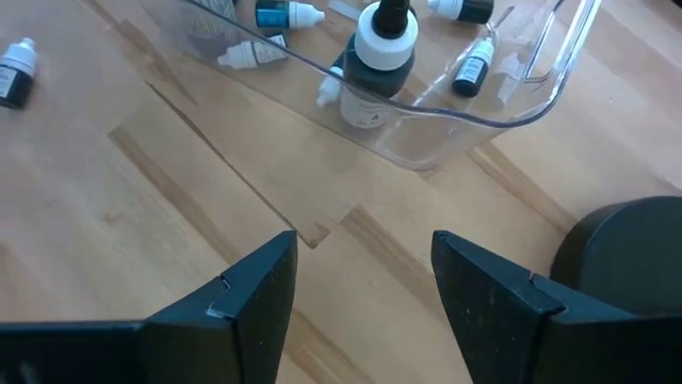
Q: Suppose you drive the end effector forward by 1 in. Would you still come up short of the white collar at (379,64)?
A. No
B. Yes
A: B. Yes
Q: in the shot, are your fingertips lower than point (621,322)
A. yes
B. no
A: B. no
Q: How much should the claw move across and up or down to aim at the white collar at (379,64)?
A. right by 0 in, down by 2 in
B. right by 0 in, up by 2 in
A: B. right by 0 in, up by 2 in
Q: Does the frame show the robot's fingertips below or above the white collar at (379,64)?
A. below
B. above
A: A. below
